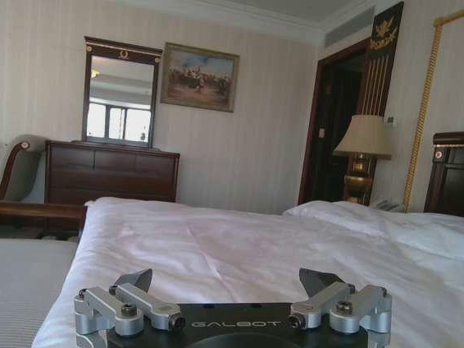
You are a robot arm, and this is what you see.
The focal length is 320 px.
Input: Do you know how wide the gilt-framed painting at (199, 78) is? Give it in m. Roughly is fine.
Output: ~0.77 meters
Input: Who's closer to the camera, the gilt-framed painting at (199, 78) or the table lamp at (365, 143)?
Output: the table lamp
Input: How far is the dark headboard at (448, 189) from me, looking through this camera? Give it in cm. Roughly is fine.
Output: ~207 centimeters
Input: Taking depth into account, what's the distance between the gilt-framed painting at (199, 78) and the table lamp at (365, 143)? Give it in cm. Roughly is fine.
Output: ~183 centimeters
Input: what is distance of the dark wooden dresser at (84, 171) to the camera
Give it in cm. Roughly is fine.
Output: ~284 centimeters
